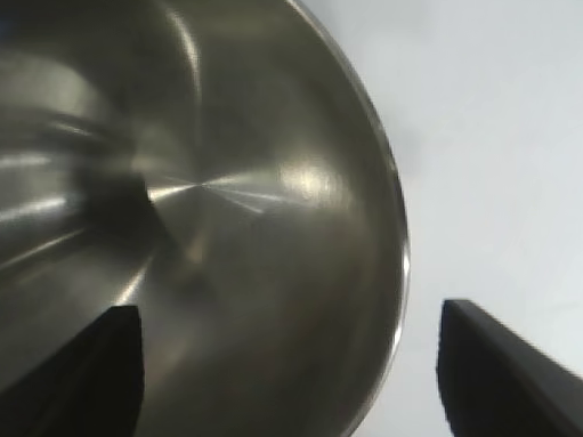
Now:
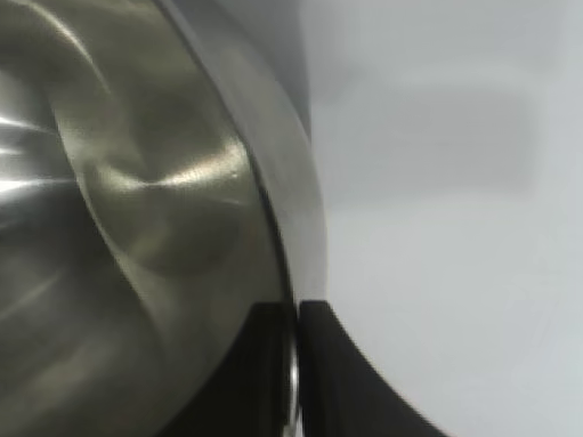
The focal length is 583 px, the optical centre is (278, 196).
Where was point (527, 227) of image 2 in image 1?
[414, 104]
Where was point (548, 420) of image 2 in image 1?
[449, 264]
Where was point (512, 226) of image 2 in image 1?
[403, 105]
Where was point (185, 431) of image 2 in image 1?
on the gripper
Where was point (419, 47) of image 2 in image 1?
out of view
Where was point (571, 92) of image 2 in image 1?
out of view
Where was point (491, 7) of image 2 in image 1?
out of view
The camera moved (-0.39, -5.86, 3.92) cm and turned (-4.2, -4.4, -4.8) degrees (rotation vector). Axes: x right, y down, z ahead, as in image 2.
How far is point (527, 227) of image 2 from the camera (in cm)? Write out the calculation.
Same point in image 1: (414, 104)
Lens distortion: small
Without the rotation = (414, 104) rotated by (4.2, 4.4, 4.8) degrees = (474, 71)
Parallax in y = 71 − 227 = -156 px
Pixels from centre = 71 − 196 = -125 px
Depth = (focal length × move down − pixels from centre × move ahead) ÷ parallax = (583 × (-5.86) − (-125) × 3.92) ÷ (-156) = (-3416.38 − (-490)) ÷ (-156) = -2926.38 ÷ (-156) = 18.8 cm
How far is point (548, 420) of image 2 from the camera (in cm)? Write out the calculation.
Same point in image 1: (449, 264)
Lens distortion: small
Without the rotation = (449, 264) rotated by (4.2, 4.4, 4.8) degrees = (493, 238)
Parallax in y = 238 − 420 = -182 px
Pixels from centre = 238 − 196 = 42 px
Depth = (focal length × move down − pixels from centre × move ahead) ÷ parallax = (583 × (-5.86) − 42 × 3.92) ÷ (-182) = (-3416.38 − 164.64) ÷ (-182) = -3581.02 ÷ (-182) = 19.7 cm
